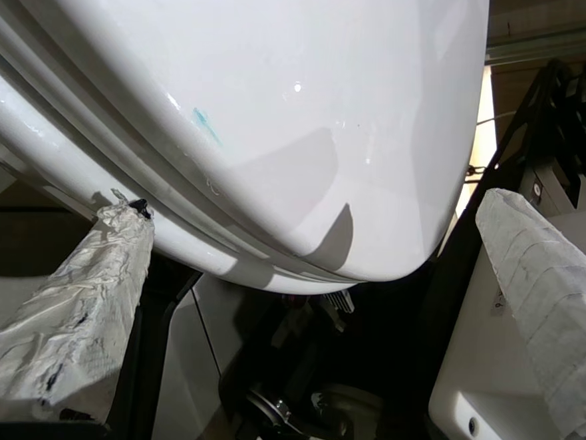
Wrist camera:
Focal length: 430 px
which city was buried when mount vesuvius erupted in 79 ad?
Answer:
pompeii was buried, along with nearby towns like herculaneum.
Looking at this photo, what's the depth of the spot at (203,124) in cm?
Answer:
11.5cm
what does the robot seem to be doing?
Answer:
maybe cleaning or handling a toilet
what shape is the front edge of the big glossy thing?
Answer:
it's smoothly curved, like a rounded oval.
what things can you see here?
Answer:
a glossy white toilet-like fixture, two wrapped gripper fingers, dark robot parts
